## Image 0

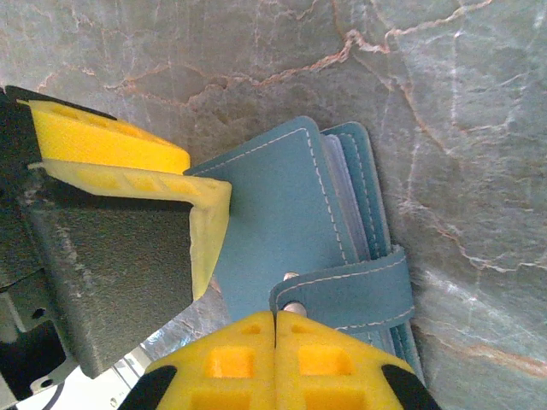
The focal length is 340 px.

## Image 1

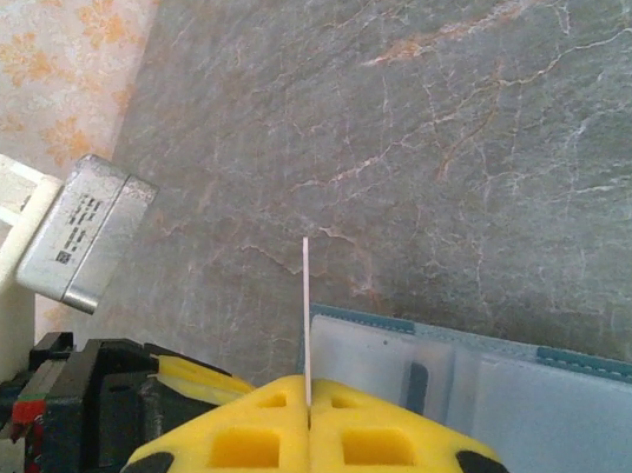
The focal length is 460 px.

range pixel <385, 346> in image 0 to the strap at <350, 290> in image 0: 2.5 cm.
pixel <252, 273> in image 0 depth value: 12.9 cm.
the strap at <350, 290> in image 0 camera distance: 9.9 cm.
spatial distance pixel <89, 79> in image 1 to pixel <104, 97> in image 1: 2.6 cm.
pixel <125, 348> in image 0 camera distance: 9.0 cm.
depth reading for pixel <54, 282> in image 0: 7.4 cm.
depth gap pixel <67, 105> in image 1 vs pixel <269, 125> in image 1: 26.4 cm.
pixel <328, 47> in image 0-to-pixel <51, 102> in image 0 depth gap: 2.6 cm.
